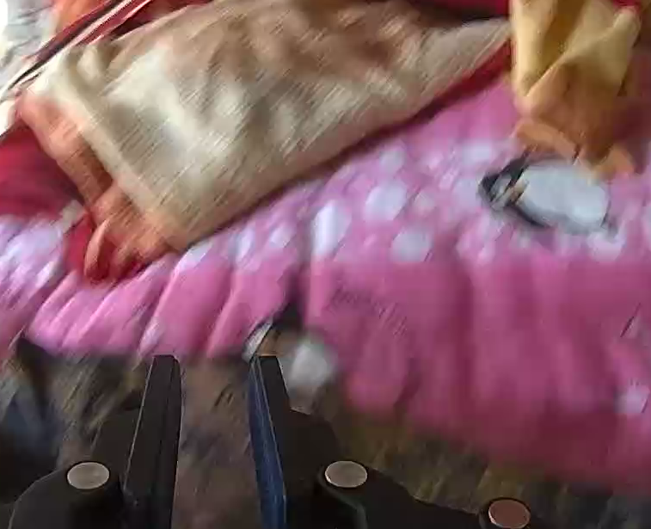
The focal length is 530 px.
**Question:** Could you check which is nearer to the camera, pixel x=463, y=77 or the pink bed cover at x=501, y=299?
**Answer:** pink bed cover at x=501, y=299

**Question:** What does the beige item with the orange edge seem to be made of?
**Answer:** It seems to be made of woven fabric.

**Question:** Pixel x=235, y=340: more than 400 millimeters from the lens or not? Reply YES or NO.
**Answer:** NO.

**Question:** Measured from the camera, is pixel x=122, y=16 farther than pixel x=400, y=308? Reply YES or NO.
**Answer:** YES.

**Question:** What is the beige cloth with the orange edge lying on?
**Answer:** It is lying on the pink bed cover with white spots.

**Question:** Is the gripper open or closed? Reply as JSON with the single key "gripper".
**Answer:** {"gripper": "open"}

